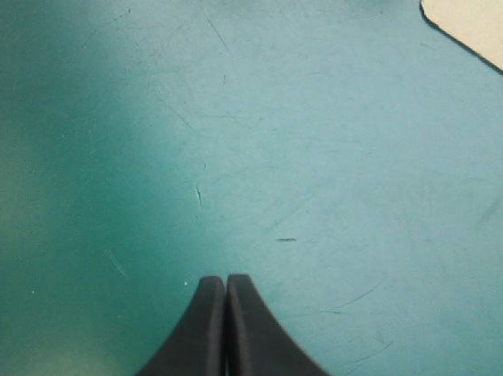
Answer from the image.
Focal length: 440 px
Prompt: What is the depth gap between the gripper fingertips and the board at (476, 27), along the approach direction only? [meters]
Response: 0.161 m

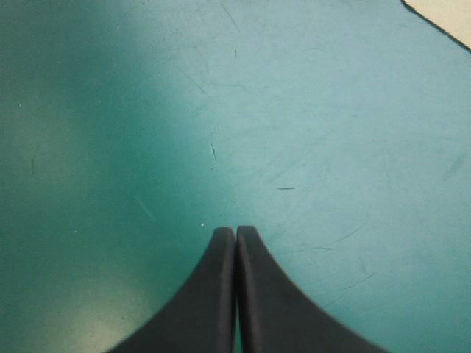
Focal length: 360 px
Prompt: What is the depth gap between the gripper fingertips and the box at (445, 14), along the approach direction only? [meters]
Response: 0.157 m

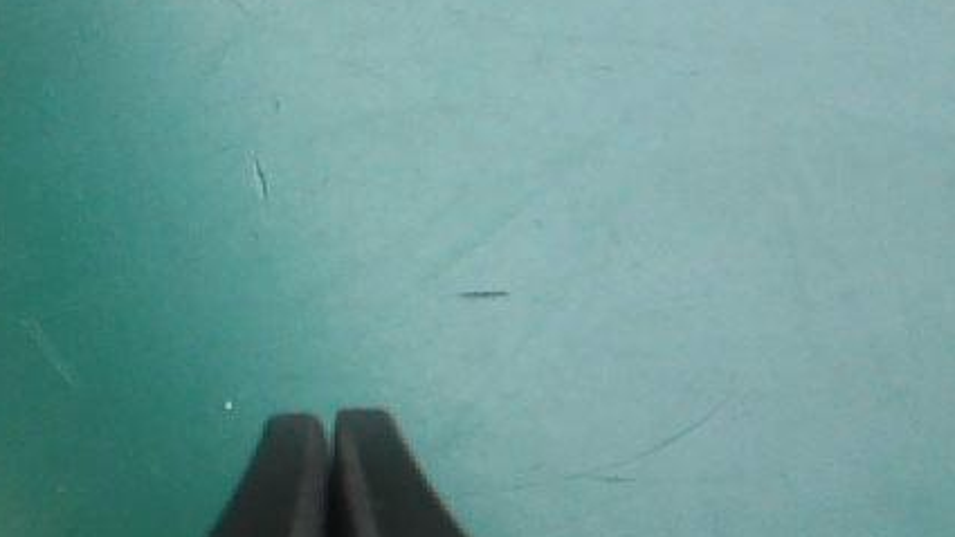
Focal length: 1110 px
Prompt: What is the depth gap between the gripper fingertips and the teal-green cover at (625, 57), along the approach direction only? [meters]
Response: 0.122 m

